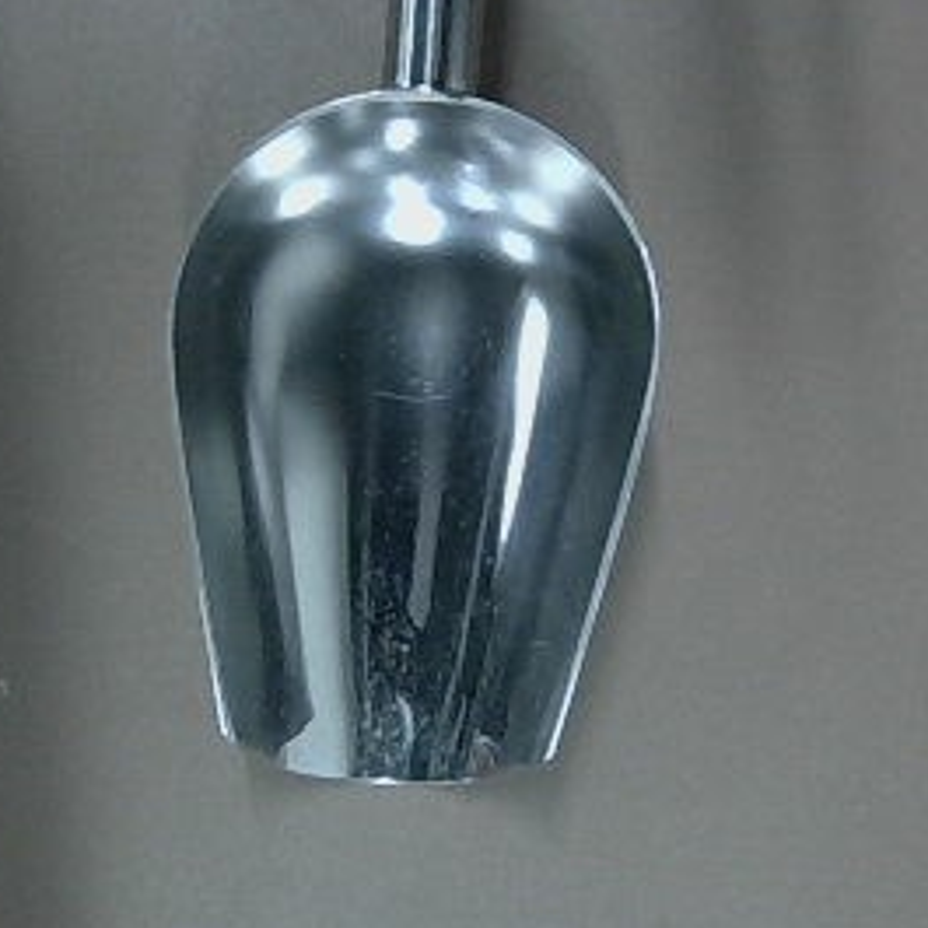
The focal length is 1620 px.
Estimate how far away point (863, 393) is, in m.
0.36
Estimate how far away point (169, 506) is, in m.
0.35
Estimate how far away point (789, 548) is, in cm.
36.4
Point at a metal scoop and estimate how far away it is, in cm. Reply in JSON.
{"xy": [418, 288], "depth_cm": 31.7}
